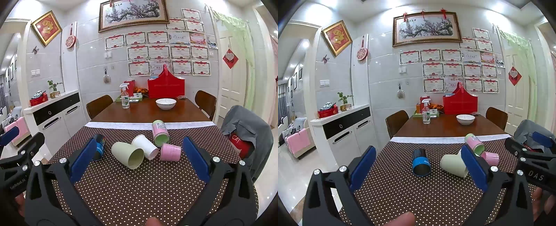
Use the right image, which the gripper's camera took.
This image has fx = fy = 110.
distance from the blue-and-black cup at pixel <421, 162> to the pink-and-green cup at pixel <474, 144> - 27 centimeters
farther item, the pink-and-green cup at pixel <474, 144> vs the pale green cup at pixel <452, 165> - The pink-and-green cup
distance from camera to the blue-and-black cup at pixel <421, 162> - 36 centimeters
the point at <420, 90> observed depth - 140 centimeters
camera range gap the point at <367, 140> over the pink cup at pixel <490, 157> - 114 centimeters
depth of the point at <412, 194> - 28 centimeters
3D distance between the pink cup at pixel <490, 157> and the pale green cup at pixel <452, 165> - 17 centimeters
